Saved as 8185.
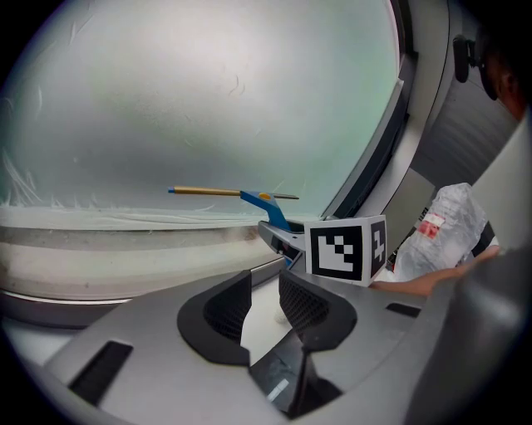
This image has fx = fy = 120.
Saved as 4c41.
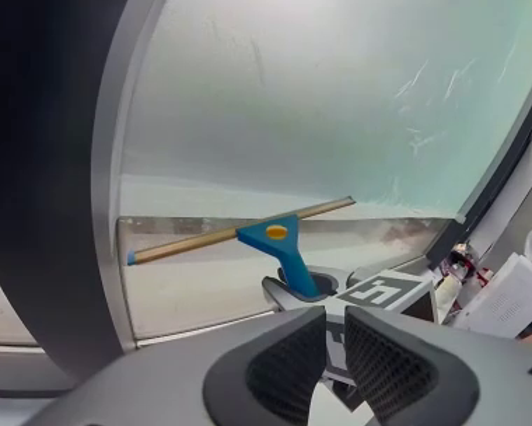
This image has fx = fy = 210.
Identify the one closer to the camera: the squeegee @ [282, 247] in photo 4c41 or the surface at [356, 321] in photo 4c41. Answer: The surface at [356, 321] in photo 4c41
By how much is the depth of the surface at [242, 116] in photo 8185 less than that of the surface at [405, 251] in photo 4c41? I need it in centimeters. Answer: 101.5 cm
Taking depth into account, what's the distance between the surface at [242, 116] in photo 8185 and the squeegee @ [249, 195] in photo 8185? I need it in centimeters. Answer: Around 14.0 cm
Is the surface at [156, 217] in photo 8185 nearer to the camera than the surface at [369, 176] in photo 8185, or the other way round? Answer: The surface at [156, 217] in photo 8185
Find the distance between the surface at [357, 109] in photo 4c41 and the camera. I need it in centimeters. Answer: Around 27.0 cm
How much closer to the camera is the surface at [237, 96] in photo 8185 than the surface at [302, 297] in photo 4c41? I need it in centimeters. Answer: 7.5 cm
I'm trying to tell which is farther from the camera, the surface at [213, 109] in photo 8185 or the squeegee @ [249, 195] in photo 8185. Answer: The squeegee @ [249, 195] in photo 8185
